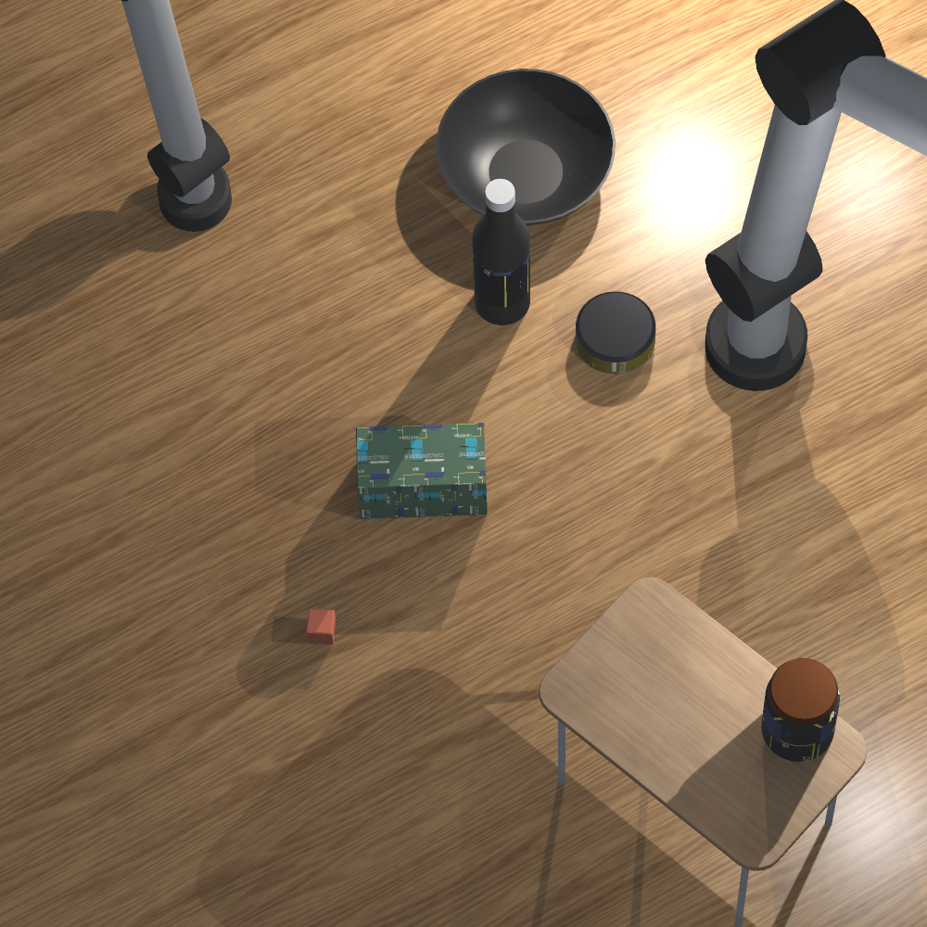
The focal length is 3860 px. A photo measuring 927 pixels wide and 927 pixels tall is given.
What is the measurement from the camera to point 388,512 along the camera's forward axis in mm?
4015

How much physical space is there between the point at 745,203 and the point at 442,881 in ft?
2.76

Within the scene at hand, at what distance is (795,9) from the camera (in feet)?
14.10

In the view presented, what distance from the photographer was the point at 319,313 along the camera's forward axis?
4138 mm

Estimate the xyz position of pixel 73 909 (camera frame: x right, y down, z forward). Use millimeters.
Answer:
(-388, 444, 3843)

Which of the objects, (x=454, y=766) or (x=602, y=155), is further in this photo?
(x=602, y=155)

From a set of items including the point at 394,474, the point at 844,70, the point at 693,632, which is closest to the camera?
the point at 844,70

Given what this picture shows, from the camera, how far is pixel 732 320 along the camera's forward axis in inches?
158.48

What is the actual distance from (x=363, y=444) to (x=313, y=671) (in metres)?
0.24

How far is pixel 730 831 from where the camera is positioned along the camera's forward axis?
363.7 cm

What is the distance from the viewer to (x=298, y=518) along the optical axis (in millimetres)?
4030

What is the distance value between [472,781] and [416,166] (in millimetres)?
724

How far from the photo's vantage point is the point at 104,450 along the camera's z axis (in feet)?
13.35

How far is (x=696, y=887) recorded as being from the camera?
3841mm

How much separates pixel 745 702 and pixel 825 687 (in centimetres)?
12.5

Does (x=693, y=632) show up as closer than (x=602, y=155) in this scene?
Yes

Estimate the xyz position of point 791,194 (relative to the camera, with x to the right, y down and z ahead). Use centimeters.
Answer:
(31.6, -25.9, 372.0)
